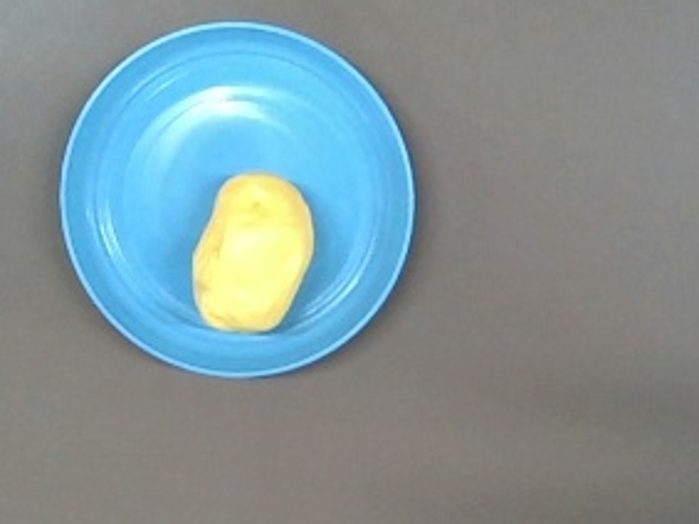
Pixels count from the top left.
Prompt: Determine whether the potato is wider than 6 inches.
Response: No.

Prompt: The plate width? Measure in inches. Roughly is fine. Number only.
Response: 8

Prompt: Can you estimate how long the potato is? Measure in inches. Roughly is fine. Number only.
Response: 3

